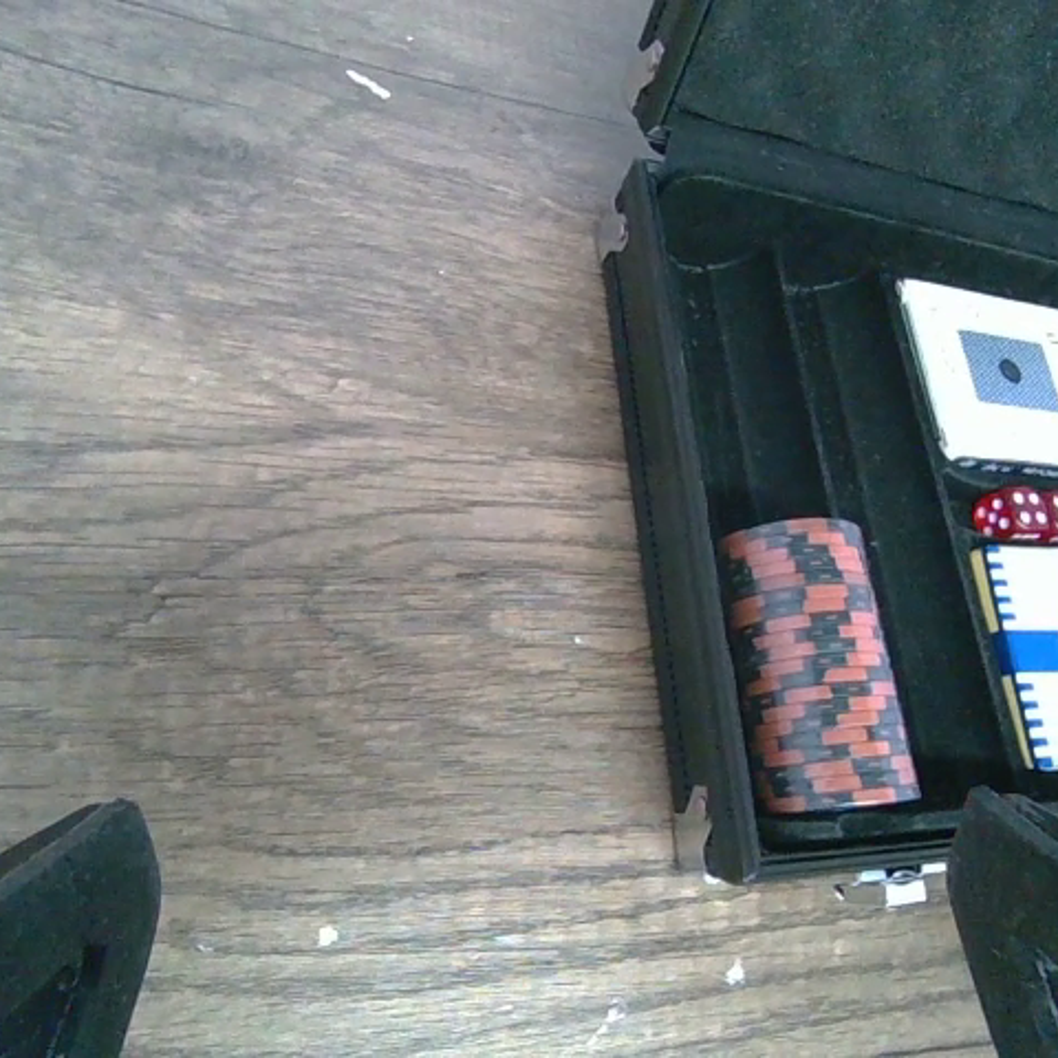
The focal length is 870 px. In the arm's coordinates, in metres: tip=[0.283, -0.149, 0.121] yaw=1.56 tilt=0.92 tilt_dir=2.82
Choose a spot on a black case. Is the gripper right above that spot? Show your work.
Black case: pixel (1041, 153)
Where the gripper would land: (371, 889)
Error right in the picture ≈ 0.206 m
Error up in the picture ≈ 0.238 m
Picture right, in the arm's axes = (cos(yaw), sin(yaw)) = (cos(1.56), sin(1.56)) = (0.011, 1.000)
Picture up, in the arm's axes = (-sin(yaw), cos(yaw)) = (-1.000, 0.011)
Move = error right * picture right + error up * picture up = 0.206 * (0.011, 1.000) + 0.238 * (-1.000, 0.011) = (-0.236, 0.209) m
Target = tip + move = (0.283, -0.149) + (-0.236, 0.209) = (0.047, 0.060) m
Length of the move = sqrt((-0.236)^2 + 0.209^2) = 0.315 m
Lined up (within 0.02 m)? 0.315 >= 0.02, so no
